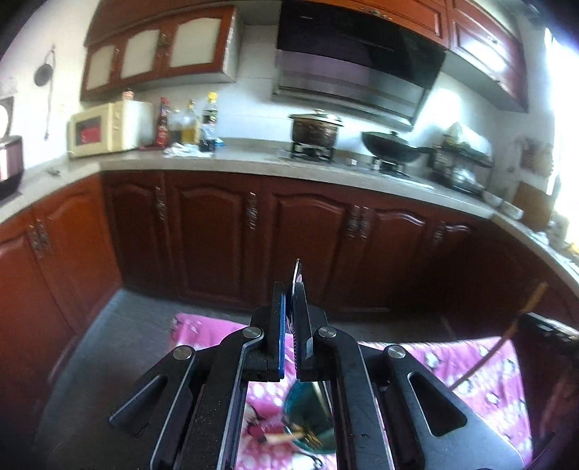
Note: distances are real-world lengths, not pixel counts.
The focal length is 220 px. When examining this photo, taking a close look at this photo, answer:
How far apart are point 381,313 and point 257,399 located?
3.345 ft

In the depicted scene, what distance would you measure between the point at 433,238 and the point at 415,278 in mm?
236

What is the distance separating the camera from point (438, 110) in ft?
3.432

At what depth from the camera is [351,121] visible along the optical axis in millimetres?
1161

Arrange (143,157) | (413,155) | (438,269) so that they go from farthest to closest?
(438,269) → (413,155) → (143,157)

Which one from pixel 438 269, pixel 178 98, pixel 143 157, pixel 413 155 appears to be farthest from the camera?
pixel 178 98

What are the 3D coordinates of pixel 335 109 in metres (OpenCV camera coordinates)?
(0.289, -0.746, 1.132)

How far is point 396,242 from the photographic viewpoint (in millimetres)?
898

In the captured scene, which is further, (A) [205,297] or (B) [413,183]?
(A) [205,297]

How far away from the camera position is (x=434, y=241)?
2.928 ft

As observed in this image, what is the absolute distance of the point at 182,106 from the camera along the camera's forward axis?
37.91 inches

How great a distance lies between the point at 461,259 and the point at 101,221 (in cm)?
187.6

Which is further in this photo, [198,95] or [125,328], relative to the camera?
[198,95]

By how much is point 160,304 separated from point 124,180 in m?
0.700

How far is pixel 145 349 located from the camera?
80.7 centimetres

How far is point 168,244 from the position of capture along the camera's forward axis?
918 millimetres

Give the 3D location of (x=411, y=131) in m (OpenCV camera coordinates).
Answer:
(0.798, -0.668, 1.144)

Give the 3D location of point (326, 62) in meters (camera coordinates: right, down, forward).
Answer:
(0.208, -0.912, 0.887)

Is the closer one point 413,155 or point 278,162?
point 278,162

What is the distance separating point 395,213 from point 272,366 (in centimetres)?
90.4

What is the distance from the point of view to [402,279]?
994 mm

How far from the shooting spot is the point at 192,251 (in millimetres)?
938

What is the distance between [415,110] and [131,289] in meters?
2.009
